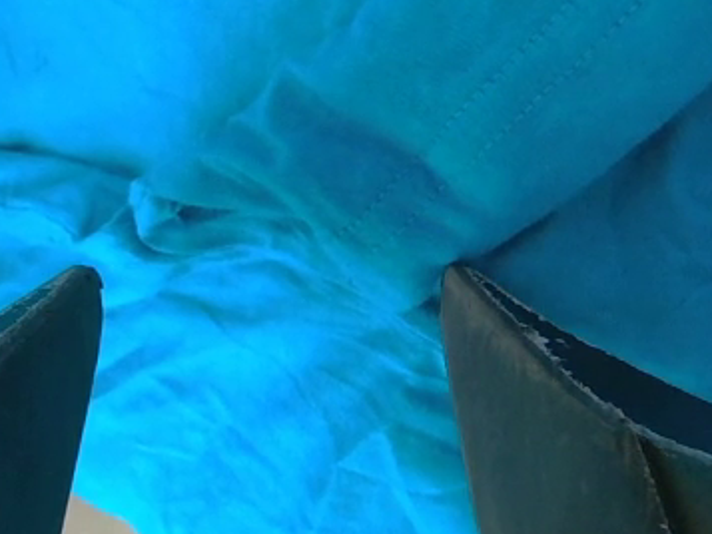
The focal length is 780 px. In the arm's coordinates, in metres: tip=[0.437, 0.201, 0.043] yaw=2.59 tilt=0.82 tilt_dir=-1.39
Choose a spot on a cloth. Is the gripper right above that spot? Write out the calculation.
Cloth: at (264, 8)
Where the gripper would land: (312, 257)
Gap right in the picture ≈ -0.014 m
Gap up in the picture ≈ 0.049 m
Picture right, in the arm's axes = (cos(yaw), sin(yaw)) = (cos(2.59), sin(2.59)) = (-0.852, 0.524)
Picture up, in the arm's axes = (-sin(yaw), cos(yaw)) = (-0.524, -0.852)
Move = gap right · picture right + gap up · picture up = -0.014 · (-0.852, 0.524) + 0.049 · (-0.524, -0.852) = (-0.014, -0.049) m
Target = tip + move = (0.437, 0.201) + (-0.014, -0.049) = (0.423, 0.152) m
Distance to move = √((-0.014)² + (-0.049)²) = 0.051 m
Lined up (within 0.02 m)? 0.051 ≥ 0.02, so no
